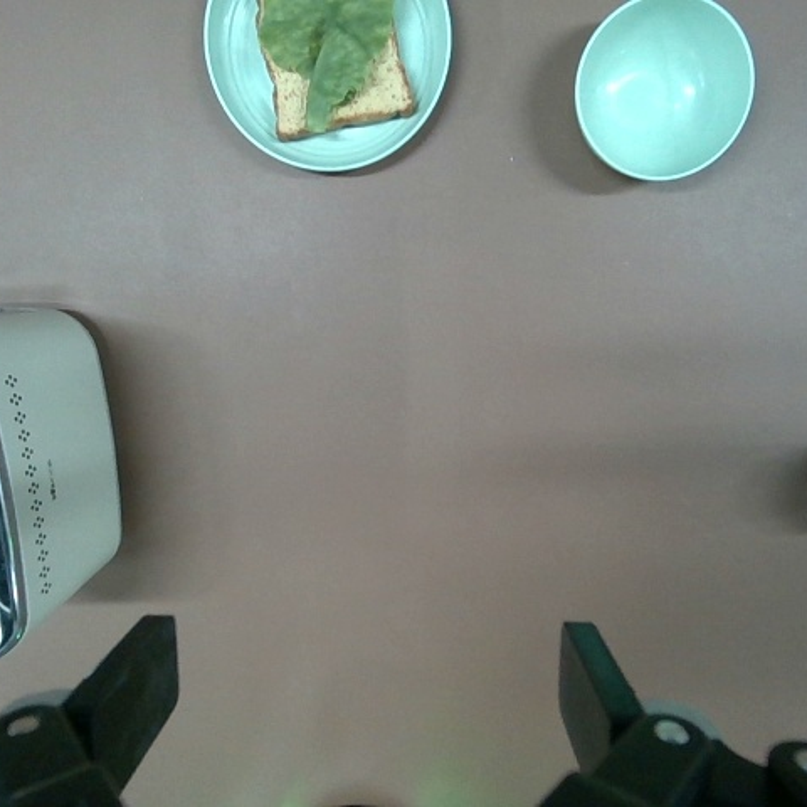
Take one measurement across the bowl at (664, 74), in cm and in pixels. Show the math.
Real size ≈ 13.3 cm
Opposite edges: (575, 90), (752, 90)
Apparent size = 752 - 575 = 177 px
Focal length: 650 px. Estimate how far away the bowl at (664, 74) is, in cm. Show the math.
Distance = focal length × real size / apparent size = 650 × 13.3 / 177 = 48.8 cm
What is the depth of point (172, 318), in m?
0.59
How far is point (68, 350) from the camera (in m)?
0.54
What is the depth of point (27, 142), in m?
0.56
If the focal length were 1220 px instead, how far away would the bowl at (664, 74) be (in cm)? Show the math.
Distance = focal length × real size / apparent size = 1220 × 13.3 / 177 = 91.7 cm
